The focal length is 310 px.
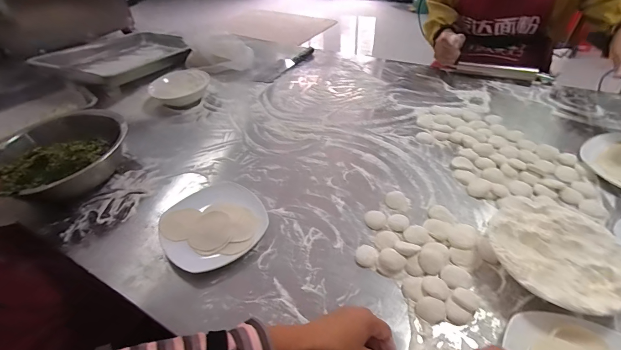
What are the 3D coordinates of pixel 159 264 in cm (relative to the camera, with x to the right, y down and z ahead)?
(-25.7, 15.3, 51.5)

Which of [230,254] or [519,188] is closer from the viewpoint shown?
[230,254]

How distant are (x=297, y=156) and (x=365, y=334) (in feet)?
1.379

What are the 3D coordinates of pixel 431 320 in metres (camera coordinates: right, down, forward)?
(0.165, 0.198, 0.423)

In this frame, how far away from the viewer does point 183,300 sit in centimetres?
48.4

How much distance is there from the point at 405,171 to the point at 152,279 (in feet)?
1.686

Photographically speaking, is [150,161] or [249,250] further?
[150,161]

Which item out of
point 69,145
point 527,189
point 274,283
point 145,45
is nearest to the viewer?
point 274,283

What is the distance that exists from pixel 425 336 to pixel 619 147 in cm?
59.3

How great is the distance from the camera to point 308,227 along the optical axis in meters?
0.553

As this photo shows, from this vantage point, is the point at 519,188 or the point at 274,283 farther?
the point at 519,188

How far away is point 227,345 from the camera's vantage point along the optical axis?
29.4 cm

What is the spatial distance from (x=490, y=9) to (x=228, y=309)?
1.074m

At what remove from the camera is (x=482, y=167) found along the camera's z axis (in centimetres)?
63.5

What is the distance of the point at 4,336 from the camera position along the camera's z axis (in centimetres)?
49.1

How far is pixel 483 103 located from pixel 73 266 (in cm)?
102.2

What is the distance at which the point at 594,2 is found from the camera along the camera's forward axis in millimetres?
823

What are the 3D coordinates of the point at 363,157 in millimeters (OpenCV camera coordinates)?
(116, -38, 685)

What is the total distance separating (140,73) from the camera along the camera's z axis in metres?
0.990

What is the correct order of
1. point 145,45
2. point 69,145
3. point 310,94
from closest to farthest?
point 69,145 < point 310,94 < point 145,45

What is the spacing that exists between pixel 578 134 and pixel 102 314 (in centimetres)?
111.4

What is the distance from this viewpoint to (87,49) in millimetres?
1097

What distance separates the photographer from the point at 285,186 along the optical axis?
63.2cm
